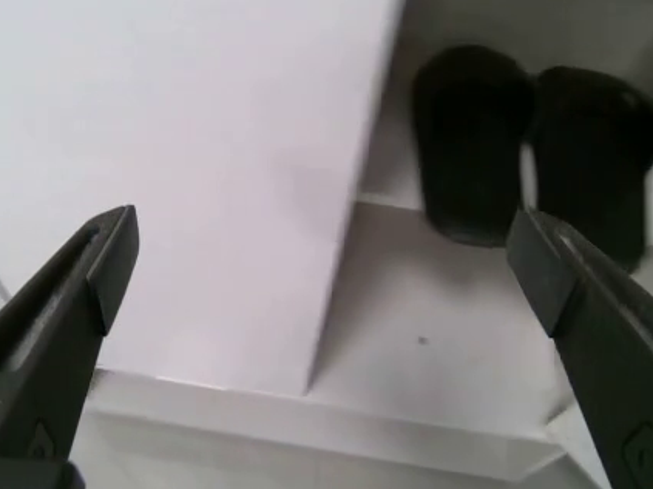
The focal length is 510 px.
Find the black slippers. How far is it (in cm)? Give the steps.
Position in the image: (534, 141)
Edges: (416, 133), (643, 179)
Apparent span = sqrt((643 - 416)^2 + (179 - 133)^2) = 232 px
Physical span: about 13.5 cm
Depth = focal length * physical span / apparent span = 510 * 13.5 / 232 = 29.7 cm
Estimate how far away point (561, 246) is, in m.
0.108
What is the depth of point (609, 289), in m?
0.093
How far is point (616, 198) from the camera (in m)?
0.290
